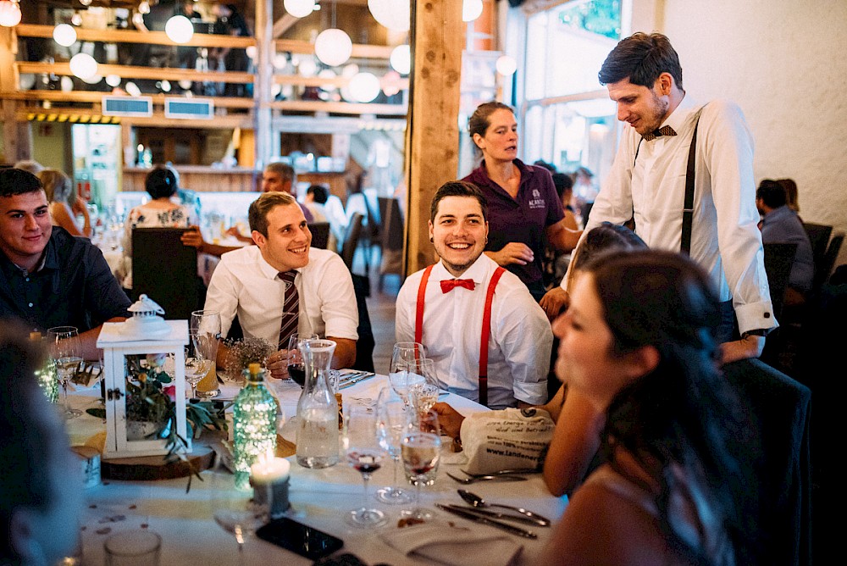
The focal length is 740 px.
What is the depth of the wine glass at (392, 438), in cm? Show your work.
Endpoints: (389, 386), (388, 504)
Actual size: about 27.6 cm
Size in pixels = sqrt((389 - 388)^2 + (504 - 386)^2) = 118 px
Depth = focal length * actual size / size in pixels = 740 * 27.6 / 118 = 173.1 cm
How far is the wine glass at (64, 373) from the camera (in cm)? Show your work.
Endpoints: (62, 326), (70, 417)
Actual size: about 25.5 cm
Size in pixels = sqrt((70 - 62)^2 + (417 - 326)^2) = 91 px
Depth = focal length * actual size / size in pixels = 740 * 25.5 / 91 = 207.4 cm
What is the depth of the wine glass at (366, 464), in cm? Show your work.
Endpoints: (359, 403), (369, 527)
Actual size: about 27.7 cm
Size in pixels = sqrt((369 - 359)^2 + (527 - 403)^2) = 124 px
Depth = focal length * actual size / size in pixels = 740 * 27.7 / 124 = 165.3 cm
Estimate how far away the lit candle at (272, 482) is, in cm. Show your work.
Endpoints: (270, 455), (269, 516)
Actual size: about 12.3 cm
Size in pixels = sqrt((270 - 269)^2 + (516 - 455)^2) = 61 px
Depth = focal length * actual size / size in pixels = 740 * 12.3 / 61 = 149.2 cm
